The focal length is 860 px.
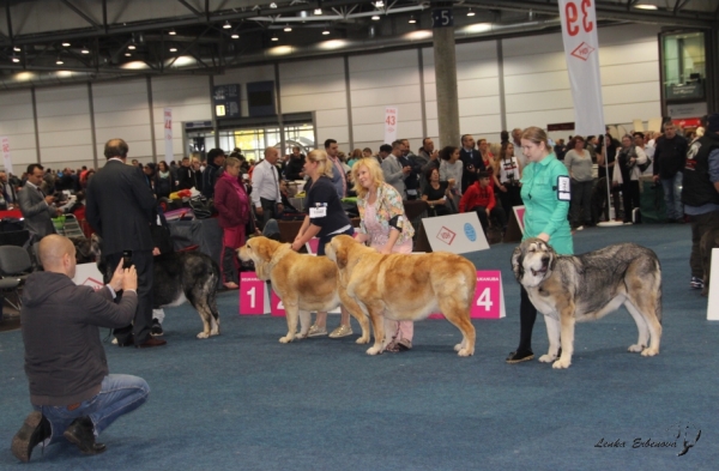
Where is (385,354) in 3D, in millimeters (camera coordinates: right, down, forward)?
(197, 905, 6598)

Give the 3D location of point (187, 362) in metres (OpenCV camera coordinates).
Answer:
(-1.34, 0.99, 6.75)

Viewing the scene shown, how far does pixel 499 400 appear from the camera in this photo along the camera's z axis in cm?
502

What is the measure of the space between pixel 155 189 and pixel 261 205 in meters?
10.4

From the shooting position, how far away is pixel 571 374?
554cm

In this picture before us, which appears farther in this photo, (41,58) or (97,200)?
(41,58)

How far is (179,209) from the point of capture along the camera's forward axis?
41.6 feet

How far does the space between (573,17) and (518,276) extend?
28.0ft

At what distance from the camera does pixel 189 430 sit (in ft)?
15.7

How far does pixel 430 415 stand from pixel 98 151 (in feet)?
102

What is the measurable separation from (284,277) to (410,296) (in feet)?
4.64

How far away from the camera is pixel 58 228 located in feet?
47.3

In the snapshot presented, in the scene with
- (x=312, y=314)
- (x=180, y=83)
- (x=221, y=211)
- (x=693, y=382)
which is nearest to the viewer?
(x=693, y=382)

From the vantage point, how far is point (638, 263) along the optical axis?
19.0 ft

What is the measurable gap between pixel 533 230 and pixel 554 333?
2.35ft

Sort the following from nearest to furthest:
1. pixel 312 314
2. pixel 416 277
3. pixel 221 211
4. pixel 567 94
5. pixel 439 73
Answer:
pixel 416 277, pixel 312 314, pixel 221 211, pixel 439 73, pixel 567 94

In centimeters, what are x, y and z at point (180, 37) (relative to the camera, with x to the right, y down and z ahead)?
(-594, -655, 2866)

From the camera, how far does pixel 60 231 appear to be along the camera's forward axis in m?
14.5

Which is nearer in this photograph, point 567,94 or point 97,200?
point 97,200

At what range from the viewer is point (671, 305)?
26.0 ft

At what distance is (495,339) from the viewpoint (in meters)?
6.87

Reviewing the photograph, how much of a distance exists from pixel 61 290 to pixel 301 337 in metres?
3.35

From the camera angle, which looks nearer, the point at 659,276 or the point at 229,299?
the point at 659,276
